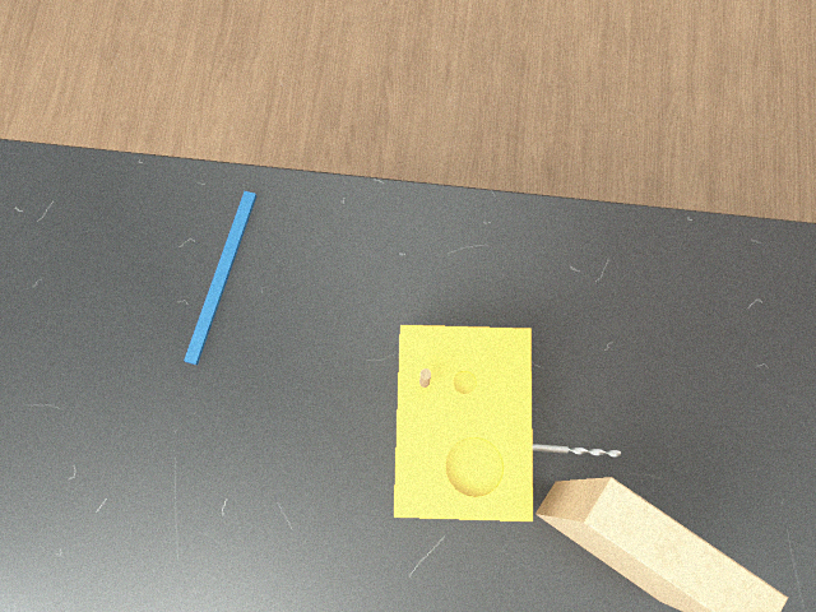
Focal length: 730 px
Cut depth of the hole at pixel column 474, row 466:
0.8 centimeters
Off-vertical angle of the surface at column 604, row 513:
90 degrees
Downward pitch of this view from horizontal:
76 degrees
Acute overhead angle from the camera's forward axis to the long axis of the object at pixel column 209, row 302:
17 degrees
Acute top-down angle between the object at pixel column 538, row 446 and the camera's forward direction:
85 degrees
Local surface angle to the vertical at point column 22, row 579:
90 degrees
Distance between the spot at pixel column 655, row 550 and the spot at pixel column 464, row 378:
14.7 centimeters
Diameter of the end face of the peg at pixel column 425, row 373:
0.6 centimeters
